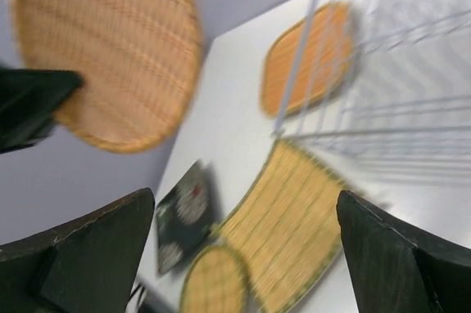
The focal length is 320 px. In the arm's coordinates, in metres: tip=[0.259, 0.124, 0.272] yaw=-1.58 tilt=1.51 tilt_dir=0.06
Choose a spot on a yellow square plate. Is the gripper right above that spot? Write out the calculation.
Yellow square plate: pixel (286, 224)
Going straight down, the gripper lands at: (460, 285)
Offset right in the picture ≈ -0.203 m
Offset up in the picture ≈ 0.119 m
Picture right, in the arm's axes = (cos(yaw), sin(yaw)) = (cos(-1.58), sin(-1.58)) = (-0.009, -1.000)
Picture up, in the arm's axes = (-sin(yaw), cos(yaw)) = (1.000, -0.009)
Move = offset right · picture right + offset up · picture up = -0.203 · (-0.009, -1.000) + 0.119 · (1.000, -0.009) = (0.121, 0.202) m
Goal = tip + move = (0.259, 0.124) + (0.121, 0.202) = (0.380, 0.326) m
Distance to move = √(0.121² + 0.202²) = 0.235 m
Lined up (within 0.02 m)? 0.235 ≥ 0.02, so no
